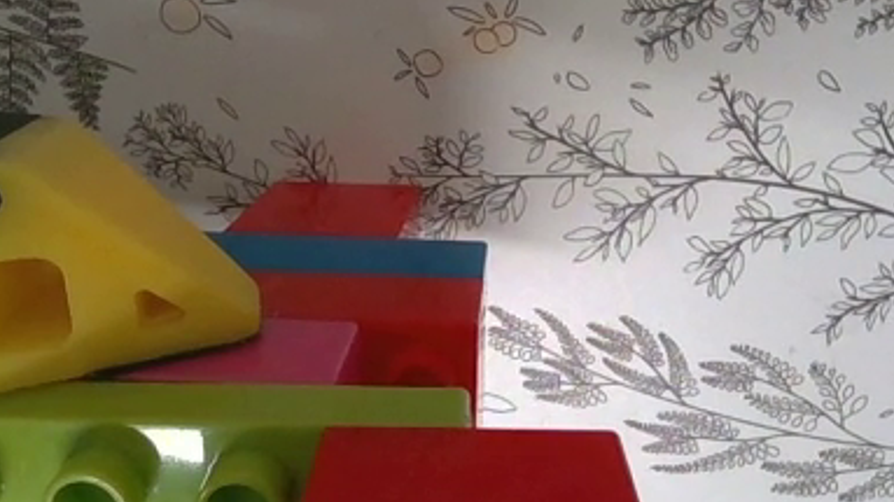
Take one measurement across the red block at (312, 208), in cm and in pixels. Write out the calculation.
Actual span ≈ 3.3 cm
Endpoints: (251, 207), (419, 212)
Span in pixels = √((419 − 251)² + (212 − 207)²) = 168 px
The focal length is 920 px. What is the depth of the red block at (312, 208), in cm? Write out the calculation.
Depth = focal length × actual span ÷ span in pixels = 920 × 3.3 ÷ 168 = 18.1 cm
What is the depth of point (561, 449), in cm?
9.2
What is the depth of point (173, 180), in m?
0.200
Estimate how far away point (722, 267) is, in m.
0.197
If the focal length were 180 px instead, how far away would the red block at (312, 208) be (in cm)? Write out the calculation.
Depth = focal length × actual span ÷ span in pixels = 180 × 3.3 ÷ 168 = 3.5 cm
